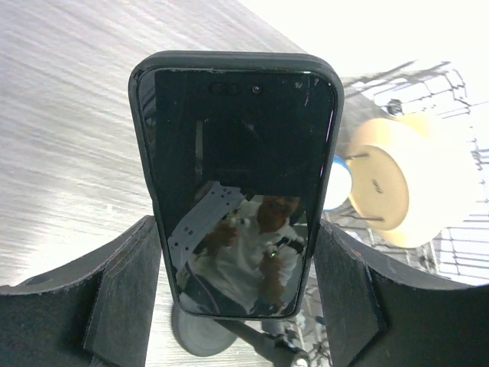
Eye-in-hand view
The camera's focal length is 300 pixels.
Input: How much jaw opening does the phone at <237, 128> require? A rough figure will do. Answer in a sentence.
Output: For the phone at <237, 128>, the width is 0.08 m.
